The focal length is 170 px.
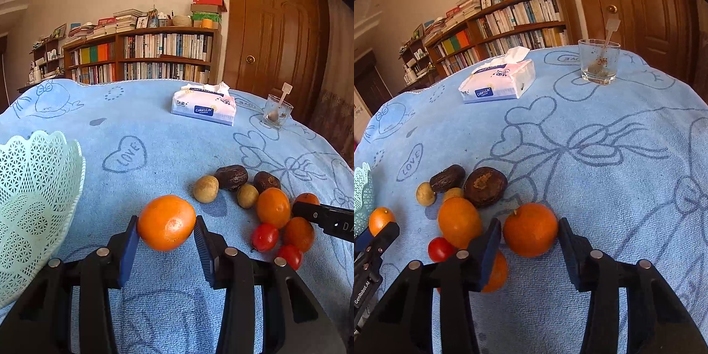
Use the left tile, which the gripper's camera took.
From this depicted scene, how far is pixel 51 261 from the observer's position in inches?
2.28

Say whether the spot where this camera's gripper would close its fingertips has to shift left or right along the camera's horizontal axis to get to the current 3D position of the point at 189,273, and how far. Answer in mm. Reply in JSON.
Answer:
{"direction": "right", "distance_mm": 20}

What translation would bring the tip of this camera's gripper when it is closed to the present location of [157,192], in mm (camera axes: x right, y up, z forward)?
(-11, 19, 46)

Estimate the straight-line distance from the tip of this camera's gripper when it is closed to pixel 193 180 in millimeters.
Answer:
78

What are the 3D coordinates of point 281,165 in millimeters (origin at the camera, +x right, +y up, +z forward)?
(174, 18, 239)

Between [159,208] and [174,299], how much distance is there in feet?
0.234

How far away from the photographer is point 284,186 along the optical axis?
0.204 metres

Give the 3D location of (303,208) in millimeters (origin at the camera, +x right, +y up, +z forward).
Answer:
(137, -33, 140)

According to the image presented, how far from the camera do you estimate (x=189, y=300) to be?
0.100 meters

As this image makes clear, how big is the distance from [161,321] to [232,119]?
1.075ft

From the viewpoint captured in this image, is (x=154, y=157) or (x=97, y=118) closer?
(x=154, y=157)

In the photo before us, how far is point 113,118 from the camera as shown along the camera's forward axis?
28.8 centimetres

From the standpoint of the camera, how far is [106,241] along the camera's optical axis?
12.8 cm

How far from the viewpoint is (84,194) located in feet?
0.525

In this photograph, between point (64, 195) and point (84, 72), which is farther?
point (84, 72)

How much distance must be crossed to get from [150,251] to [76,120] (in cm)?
29.3

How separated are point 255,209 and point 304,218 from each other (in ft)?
0.193

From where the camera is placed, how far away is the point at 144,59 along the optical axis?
1102mm

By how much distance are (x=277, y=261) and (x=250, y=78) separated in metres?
1.428

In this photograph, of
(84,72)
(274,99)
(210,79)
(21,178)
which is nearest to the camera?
(21,178)

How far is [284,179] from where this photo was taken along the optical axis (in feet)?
0.707

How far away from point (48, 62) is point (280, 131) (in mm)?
2664

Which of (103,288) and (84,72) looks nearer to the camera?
(103,288)

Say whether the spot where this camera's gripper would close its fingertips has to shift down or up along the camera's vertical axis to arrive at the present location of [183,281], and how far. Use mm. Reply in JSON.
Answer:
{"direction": "down", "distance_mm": 45}

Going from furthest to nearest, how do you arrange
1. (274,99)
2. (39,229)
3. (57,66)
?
(57,66) > (274,99) > (39,229)

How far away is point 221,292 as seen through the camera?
0.347 feet

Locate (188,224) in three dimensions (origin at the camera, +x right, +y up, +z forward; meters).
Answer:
(0.008, -0.030, 0.105)
